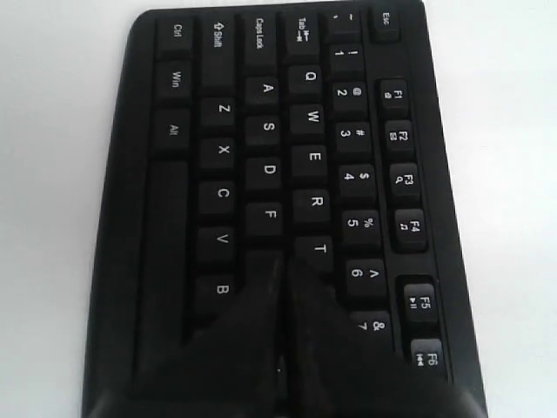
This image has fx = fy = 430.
**Question:** What's the camera's distance to point (449, 222)? (Unit: centimetres) No need to be exact.
**Answer:** 17

**Question:** What's the distance between point (395, 31) and point (144, 70)? (Unit: centimetres) No need to be exact.
**Answer:** 11

**Question:** Looking at this photo, what's the depth of point (144, 70)? (Unit: centimetres) No need to be exact.
**Answer:** 19

**Question:** Point (411, 321) and point (506, 282): which is further from the camera?
**Answer:** point (506, 282)

**Question:** How far into the scene is point (157, 311), counting from the camera? (Unit: centimetres) No need to be exact.
**Answer:** 16

**Question:** I'd like the distance from the camera to point (395, 31). (Unit: centimetres) No need to be exact.
**Answer:** 19

